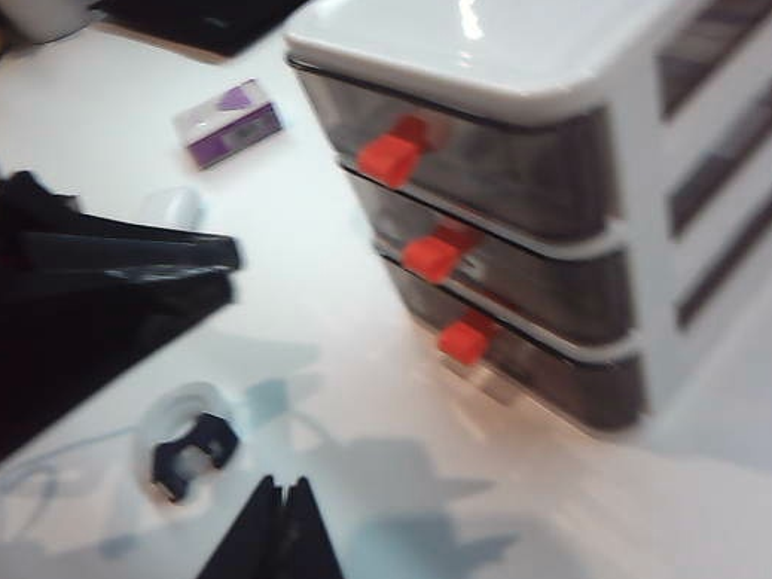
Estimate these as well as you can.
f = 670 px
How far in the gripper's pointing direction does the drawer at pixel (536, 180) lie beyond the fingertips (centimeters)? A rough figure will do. 11 cm
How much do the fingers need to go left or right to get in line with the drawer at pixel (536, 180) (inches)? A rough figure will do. Right 2 in
